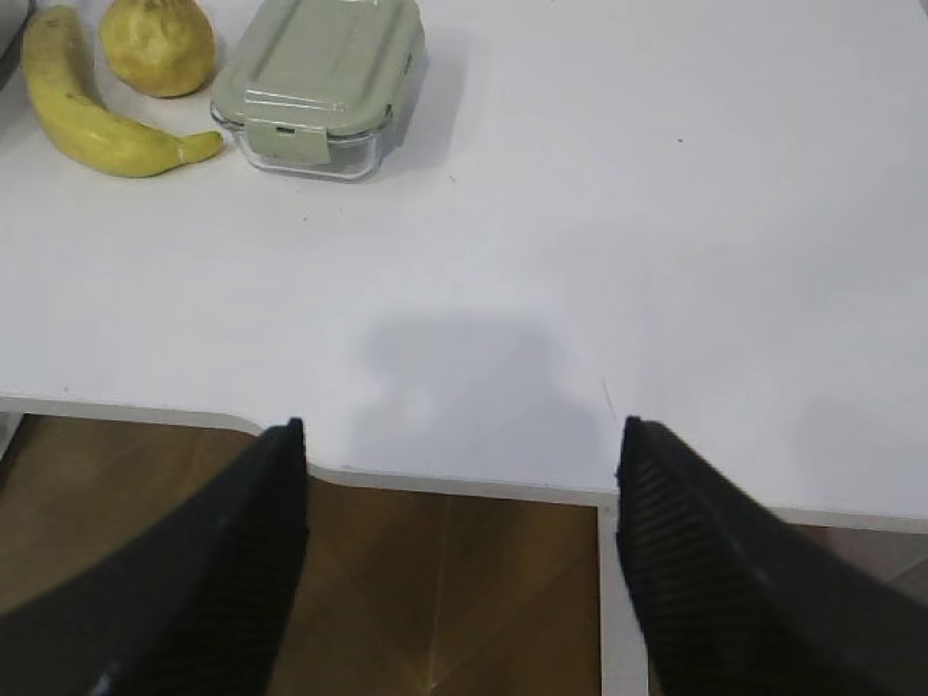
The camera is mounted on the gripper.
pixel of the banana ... (x=94, y=109)
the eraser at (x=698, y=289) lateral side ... not in view
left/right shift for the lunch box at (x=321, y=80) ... left: 2.8 in
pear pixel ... (x=157, y=44)
